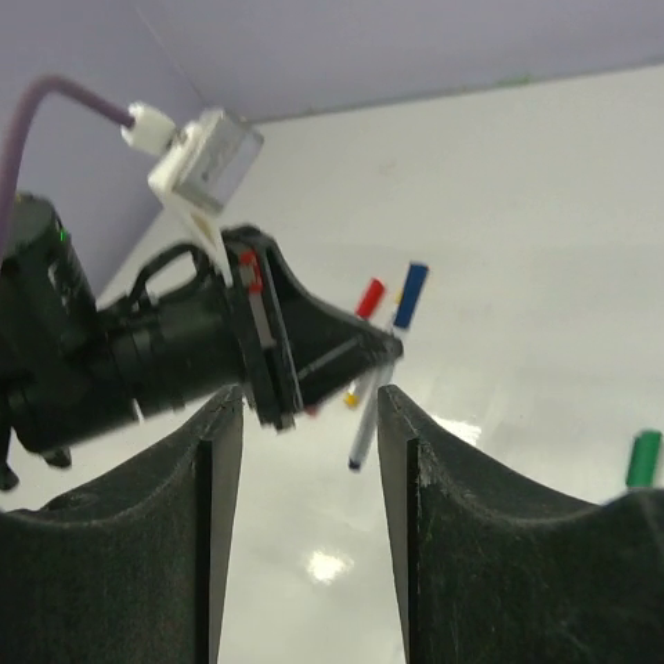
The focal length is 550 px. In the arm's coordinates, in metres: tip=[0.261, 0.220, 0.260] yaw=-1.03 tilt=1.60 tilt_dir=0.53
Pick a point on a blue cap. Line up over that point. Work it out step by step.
Blue cap: pixel (417, 277)
Where the gripper would land: (516, 605)
Error right in the picture ≈ -0.021 m
Error up in the picture ≈ 0.278 m
Picture right, in the arm's axes = (cos(yaw), sin(yaw)) = (cos(-1.03), sin(-1.03)) = (0.515, -0.857)
Picture up, in the arm's axes = (-sin(yaw), cos(yaw)) = (0.857, 0.515)
Move = error right × picture right + error up × picture up = -0.021 × (0.515, -0.857) + 0.278 × (0.857, 0.515) = (0.227, 0.161) m
Target = tip + move = (0.261, 0.220) + (0.227, 0.161) = (0.488, 0.381) m
Distance to move = √(0.227² + 0.161²) = 0.278 m
Already lined up (within 0.02 m)? 0.278 ≥ 0.02, so no
